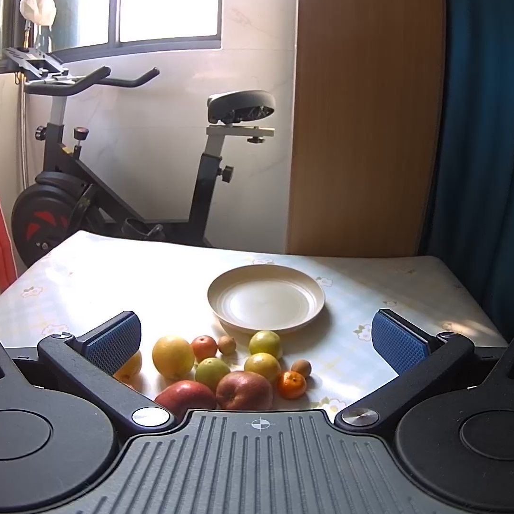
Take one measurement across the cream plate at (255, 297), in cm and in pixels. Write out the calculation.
Real span ≈ 19.6 cm
Opposite edges: (208, 298), (324, 298)
Apparent span = 324 - 208 = 116 px
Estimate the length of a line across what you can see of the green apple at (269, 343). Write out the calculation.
Real span ≈ 4.2 cm
Opposite edges: (250, 341), (281, 345)
Apparent span = √((281 - 250)² + (345 - 341)²) = 31 px
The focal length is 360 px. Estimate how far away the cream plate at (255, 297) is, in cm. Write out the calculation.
Depth = focal length · real span / apparent span = 360 · 19.6 / 116 = 60.8 cm
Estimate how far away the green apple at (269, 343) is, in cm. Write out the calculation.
Depth = focal length · real span / apparent span = 360 · 4.2 / 31 = 48.8 cm
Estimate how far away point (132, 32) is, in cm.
132.0
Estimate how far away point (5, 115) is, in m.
1.194
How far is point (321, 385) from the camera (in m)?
0.429
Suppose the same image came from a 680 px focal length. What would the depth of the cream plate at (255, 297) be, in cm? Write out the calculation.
Depth = focal length · real span / apparent span = 680 · 19.6 / 116 = 114.9 cm
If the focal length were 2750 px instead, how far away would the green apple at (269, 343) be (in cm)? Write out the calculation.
Depth = focal length · real span / apparent span = 2750 · 4.2 / 31 = 372.6 cm
